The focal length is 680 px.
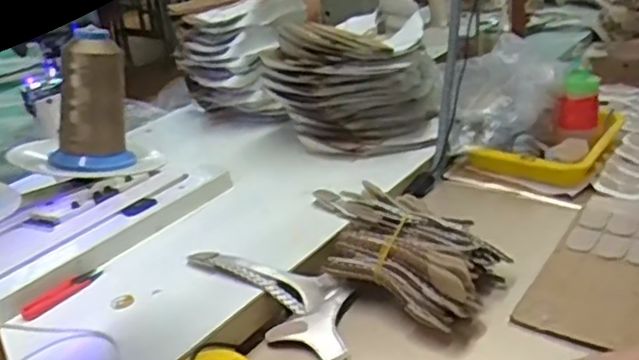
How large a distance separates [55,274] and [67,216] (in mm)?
117

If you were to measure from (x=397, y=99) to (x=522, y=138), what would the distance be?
0.196 metres

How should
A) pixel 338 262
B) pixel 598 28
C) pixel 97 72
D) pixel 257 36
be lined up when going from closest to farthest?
1. pixel 97 72
2. pixel 338 262
3. pixel 257 36
4. pixel 598 28

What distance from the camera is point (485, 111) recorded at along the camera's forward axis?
3.440 ft

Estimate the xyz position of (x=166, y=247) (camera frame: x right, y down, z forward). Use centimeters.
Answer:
(-18.9, 8.3, 83.3)

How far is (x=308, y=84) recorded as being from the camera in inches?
39.44

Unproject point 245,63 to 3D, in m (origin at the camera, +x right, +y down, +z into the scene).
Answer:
(-0.123, -0.193, 1.121)

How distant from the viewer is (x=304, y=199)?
924 millimetres

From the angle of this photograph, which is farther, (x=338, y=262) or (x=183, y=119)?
(x=183, y=119)

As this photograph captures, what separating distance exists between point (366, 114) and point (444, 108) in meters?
0.121

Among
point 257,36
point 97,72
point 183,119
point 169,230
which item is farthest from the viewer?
point 183,119

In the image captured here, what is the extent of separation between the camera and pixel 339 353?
0.690 m

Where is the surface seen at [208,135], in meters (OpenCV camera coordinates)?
(-0.194, -0.077, 1.180)

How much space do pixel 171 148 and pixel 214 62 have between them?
0.161m

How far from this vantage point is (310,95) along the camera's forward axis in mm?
1015

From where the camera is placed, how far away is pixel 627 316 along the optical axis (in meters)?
0.694

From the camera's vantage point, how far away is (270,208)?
35.92 inches

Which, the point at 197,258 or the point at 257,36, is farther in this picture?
the point at 257,36

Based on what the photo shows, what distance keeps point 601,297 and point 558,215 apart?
22.2 cm

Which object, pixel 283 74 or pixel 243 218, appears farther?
pixel 283 74

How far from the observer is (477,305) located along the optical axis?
2.316 feet

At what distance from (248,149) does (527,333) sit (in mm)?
538

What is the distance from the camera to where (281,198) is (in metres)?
0.935
